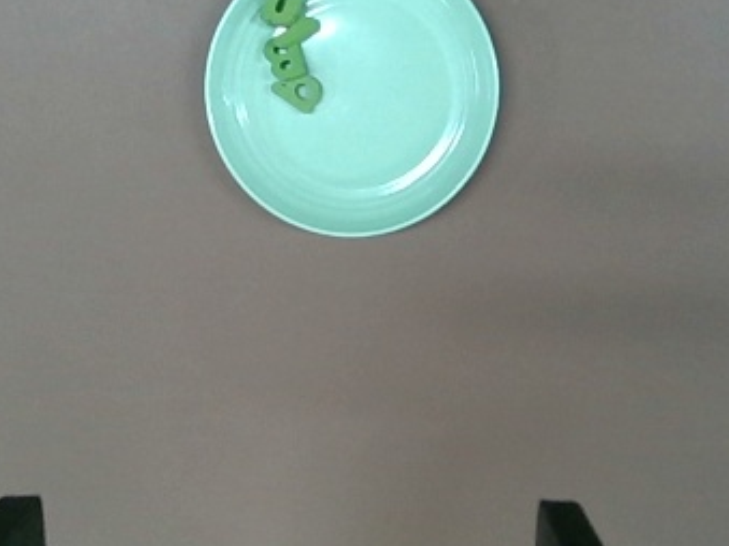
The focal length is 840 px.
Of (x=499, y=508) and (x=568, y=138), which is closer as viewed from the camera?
(x=568, y=138)

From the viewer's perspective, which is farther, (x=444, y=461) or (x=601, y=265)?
(x=444, y=461)

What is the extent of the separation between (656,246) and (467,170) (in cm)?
15.2

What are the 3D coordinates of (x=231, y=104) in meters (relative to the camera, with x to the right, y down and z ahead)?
(-0.094, -0.119, 0.580)

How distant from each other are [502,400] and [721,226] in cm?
20.3

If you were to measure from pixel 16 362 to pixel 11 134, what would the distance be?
0.588 ft

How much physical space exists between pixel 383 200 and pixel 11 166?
0.915ft

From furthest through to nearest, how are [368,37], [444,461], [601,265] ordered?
[444,461] → [601,265] → [368,37]

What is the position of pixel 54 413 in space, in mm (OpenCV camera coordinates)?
(-246, 112, 660)

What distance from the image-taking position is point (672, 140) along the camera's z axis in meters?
0.584

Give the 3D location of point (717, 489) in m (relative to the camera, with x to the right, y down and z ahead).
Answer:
(0.269, 0.165, 0.649)

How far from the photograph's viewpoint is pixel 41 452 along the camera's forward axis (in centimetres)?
67.0

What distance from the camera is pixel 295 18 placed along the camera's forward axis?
56.0 centimetres

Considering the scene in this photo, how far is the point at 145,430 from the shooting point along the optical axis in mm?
660

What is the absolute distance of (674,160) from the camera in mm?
587

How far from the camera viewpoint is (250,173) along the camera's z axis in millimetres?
585

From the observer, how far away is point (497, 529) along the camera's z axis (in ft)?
2.188

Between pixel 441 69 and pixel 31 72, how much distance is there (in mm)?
297

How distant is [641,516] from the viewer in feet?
2.159

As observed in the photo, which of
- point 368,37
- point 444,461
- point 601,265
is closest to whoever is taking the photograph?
point 368,37

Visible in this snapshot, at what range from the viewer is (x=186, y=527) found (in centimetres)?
68.0

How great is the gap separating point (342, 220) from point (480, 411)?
18.3cm
